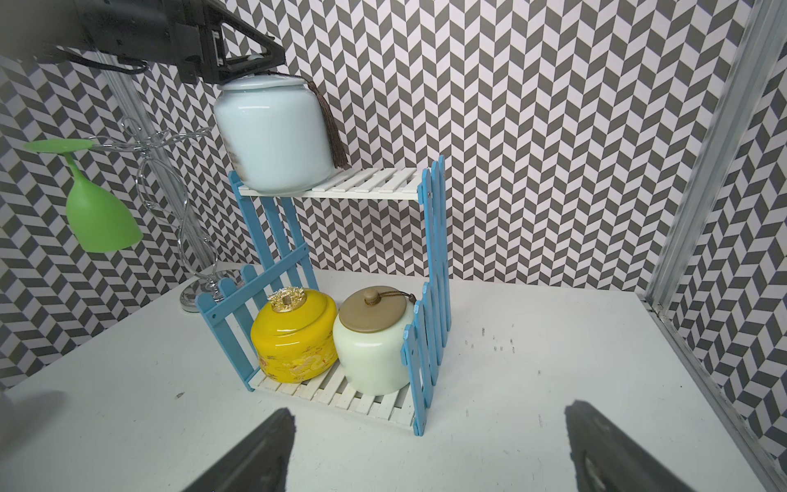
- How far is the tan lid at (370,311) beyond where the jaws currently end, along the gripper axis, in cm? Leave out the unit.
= 24.7
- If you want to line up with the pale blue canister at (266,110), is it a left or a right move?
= left
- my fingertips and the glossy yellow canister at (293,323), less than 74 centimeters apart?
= yes
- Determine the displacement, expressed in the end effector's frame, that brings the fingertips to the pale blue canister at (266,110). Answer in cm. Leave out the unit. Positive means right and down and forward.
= [-17.1, -8.8, 28.4]
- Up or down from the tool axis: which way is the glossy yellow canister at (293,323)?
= down
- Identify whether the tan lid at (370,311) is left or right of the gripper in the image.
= left
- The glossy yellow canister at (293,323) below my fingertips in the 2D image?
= no
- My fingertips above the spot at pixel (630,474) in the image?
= yes
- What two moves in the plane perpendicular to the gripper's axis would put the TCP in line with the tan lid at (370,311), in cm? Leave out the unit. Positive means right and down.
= [-6.2, 14.7]
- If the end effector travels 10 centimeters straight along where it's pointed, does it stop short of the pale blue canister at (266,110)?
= yes
